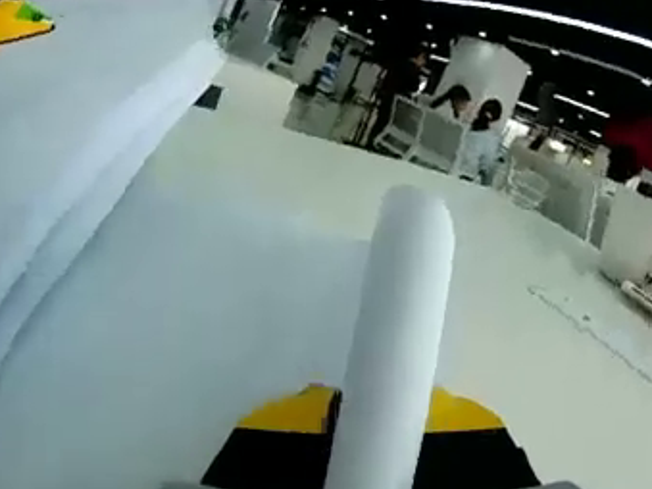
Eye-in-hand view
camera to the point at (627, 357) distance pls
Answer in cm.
27.4 cm
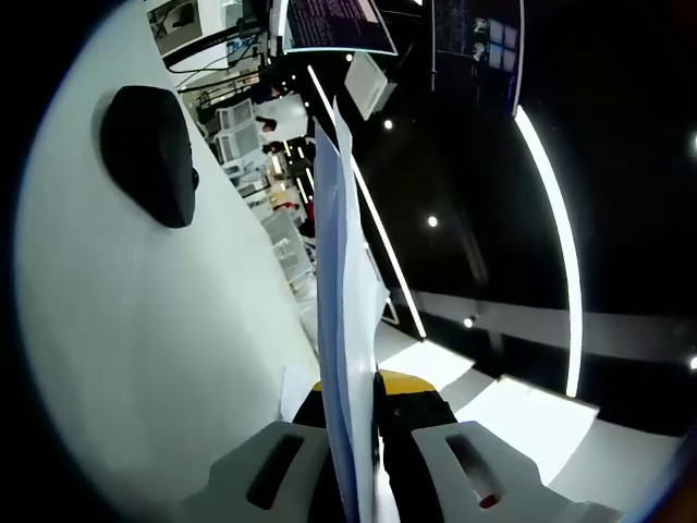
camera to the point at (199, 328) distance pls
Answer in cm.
10.6 cm
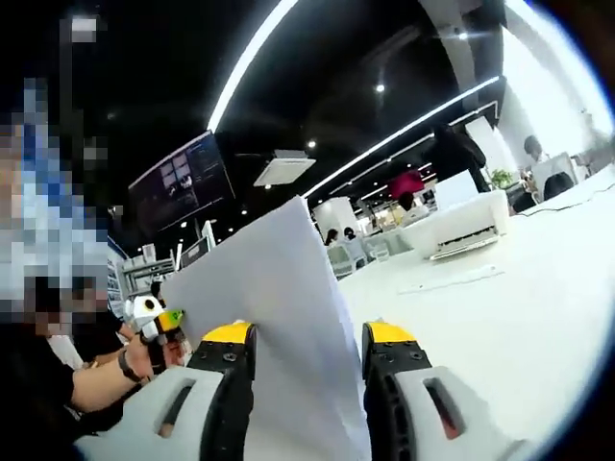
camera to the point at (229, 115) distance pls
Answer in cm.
220.6 cm
